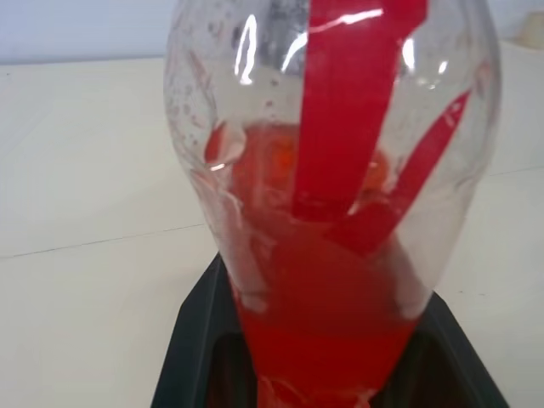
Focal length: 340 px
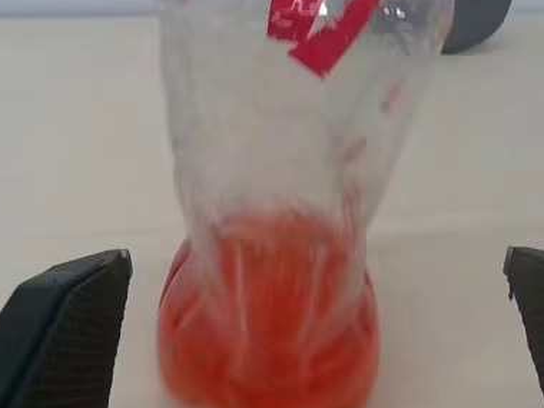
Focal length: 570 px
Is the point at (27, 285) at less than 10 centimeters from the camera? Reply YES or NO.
YES
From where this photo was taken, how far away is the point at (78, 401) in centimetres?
About 7.4 centimeters
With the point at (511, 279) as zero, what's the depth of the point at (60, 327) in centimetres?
About -2.9 centimeters
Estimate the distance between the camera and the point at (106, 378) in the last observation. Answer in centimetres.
About 8.8 centimeters
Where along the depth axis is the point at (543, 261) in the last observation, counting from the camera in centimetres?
About 8.9 centimeters
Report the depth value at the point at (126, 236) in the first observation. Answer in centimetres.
About 17.9 centimeters
